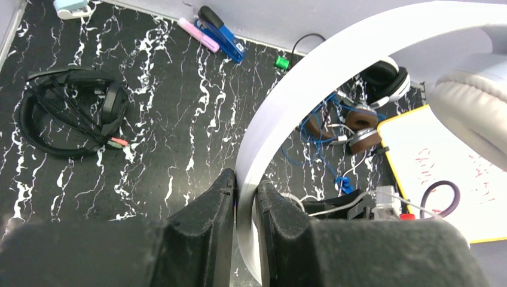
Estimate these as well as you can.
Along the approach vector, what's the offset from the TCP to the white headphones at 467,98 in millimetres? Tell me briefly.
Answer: The approach depth from the fingertips to the white headphones at 467,98 is about 8 mm.
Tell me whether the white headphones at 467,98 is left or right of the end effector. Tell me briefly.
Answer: Relative to the end effector, the white headphones at 467,98 falls on the right.
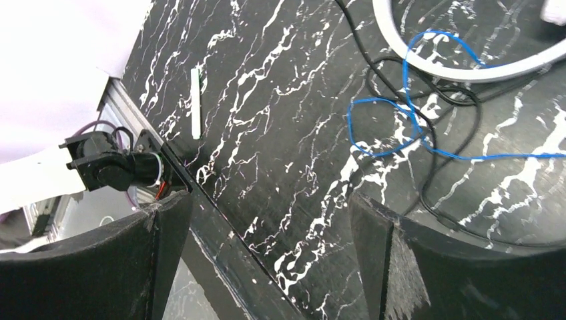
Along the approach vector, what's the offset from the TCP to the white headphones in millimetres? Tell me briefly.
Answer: The approach depth from the fingertips to the white headphones is about 114 mm.
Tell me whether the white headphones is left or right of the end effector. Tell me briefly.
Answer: Relative to the end effector, the white headphones falls on the right.
